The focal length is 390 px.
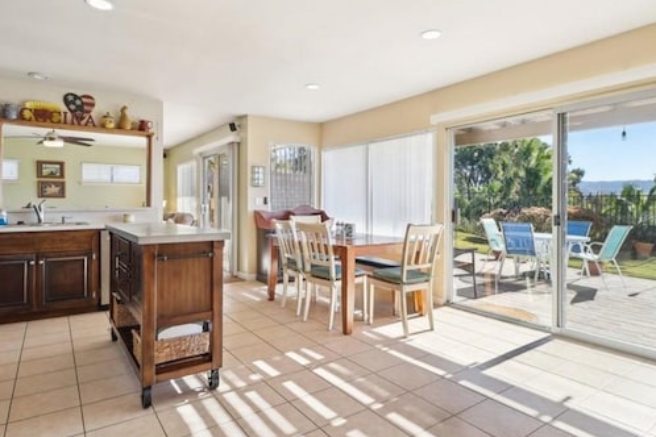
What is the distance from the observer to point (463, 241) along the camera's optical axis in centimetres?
431

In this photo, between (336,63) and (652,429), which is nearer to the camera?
(652,429)

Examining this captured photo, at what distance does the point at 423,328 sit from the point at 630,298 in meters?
1.65

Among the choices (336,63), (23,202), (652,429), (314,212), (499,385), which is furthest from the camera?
(314,212)

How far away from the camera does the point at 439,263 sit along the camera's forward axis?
4.41 meters

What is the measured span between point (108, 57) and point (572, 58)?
397cm

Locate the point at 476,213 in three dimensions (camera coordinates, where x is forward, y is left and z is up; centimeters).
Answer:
(416, -158, 5)

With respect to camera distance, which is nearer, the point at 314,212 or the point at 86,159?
the point at 86,159

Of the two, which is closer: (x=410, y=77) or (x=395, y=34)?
(x=395, y=34)

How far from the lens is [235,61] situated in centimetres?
348

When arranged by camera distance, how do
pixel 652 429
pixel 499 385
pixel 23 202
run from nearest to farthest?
1. pixel 652 429
2. pixel 499 385
3. pixel 23 202

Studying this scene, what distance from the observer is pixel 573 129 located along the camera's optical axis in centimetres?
333

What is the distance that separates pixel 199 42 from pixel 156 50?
0.45m

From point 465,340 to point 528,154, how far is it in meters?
1.83

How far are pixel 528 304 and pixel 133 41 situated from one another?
13.9 ft

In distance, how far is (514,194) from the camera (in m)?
3.80

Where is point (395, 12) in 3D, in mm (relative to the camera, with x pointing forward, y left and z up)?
(2553, -454, 1382)

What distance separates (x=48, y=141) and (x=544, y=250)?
17.3 feet

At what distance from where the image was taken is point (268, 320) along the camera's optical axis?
3858mm

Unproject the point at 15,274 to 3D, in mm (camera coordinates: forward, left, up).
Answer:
(3697, 2956, -524)

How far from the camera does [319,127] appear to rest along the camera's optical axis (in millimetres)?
6267

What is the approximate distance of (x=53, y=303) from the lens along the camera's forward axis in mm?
3897

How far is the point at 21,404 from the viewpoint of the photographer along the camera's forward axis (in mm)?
2279
